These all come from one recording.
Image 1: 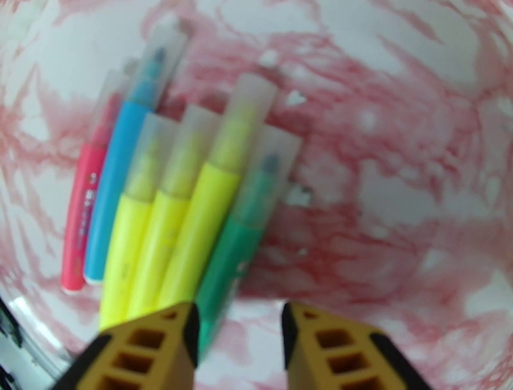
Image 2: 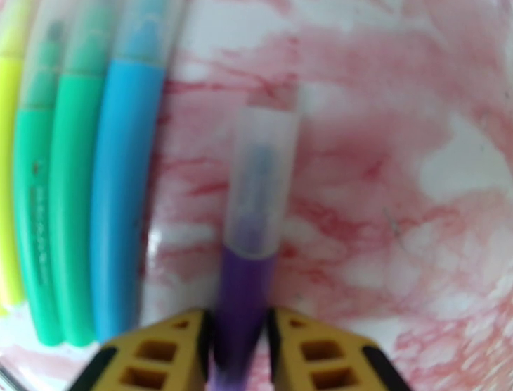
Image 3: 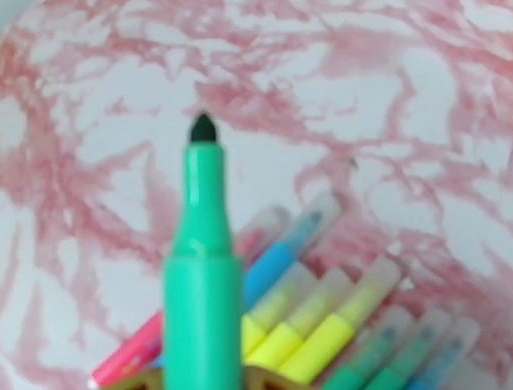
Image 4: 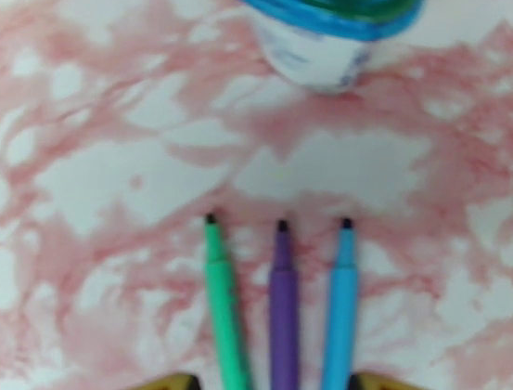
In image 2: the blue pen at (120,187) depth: 2.7 inches
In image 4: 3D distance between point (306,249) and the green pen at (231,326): 2.2 inches
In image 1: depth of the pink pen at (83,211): 4.5 inches
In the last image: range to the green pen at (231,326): 7.3 inches
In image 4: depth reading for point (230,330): 7.3 inches
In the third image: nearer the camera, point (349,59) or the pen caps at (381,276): The pen caps at (381,276)
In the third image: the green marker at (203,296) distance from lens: 2.7 inches
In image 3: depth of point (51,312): 8.9 inches
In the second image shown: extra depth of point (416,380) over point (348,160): 1.5 inches
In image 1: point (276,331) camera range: 4.4 inches
